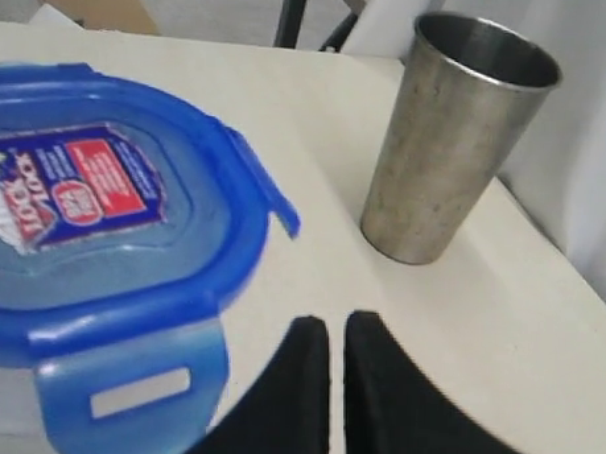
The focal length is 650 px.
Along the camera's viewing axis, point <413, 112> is 376 millimetres out.
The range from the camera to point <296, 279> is 398 millimetres.
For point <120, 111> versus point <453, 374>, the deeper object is point <453, 374>.
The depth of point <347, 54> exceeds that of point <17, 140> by 512 millimetres.
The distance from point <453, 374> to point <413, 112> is 152 millimetres.
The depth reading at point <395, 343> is 102 millimetres.
